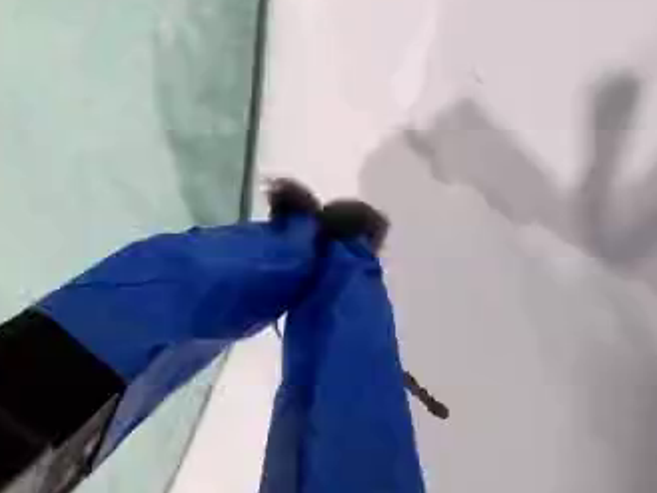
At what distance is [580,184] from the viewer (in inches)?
6.18

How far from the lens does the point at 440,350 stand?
17.9 centimetres

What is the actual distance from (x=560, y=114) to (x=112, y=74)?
0.419 ft

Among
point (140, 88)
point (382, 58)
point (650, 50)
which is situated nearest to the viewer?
point (650, 50)

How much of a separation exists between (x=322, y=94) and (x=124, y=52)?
69 mm

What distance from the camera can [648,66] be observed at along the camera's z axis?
0.149 m

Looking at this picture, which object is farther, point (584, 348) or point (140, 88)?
point (140, 88)

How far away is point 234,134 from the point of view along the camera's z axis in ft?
0.708

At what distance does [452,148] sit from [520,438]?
52 millimetres

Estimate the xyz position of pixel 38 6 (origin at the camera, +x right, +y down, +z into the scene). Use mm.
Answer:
(-78, -65, 270)

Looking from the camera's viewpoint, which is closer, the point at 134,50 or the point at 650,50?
the point at 650,50

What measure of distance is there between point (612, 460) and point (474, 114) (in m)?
0.062

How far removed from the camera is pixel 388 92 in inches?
7.26

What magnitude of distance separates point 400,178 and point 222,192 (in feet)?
0.171

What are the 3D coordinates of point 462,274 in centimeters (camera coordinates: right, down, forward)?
(2.4, 0.5, 17.4)

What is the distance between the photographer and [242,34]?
0.211m

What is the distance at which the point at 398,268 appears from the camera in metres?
0.185

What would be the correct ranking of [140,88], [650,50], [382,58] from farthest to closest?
1. [140,88]
2. [382,58]
3. [650,50]

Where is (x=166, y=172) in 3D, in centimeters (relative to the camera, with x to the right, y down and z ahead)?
(-3.9, -1.8, 23.4)

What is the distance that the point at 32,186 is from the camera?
278 millimetres

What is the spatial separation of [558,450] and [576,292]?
27 millimetres

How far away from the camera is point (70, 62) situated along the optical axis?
10.23 inches
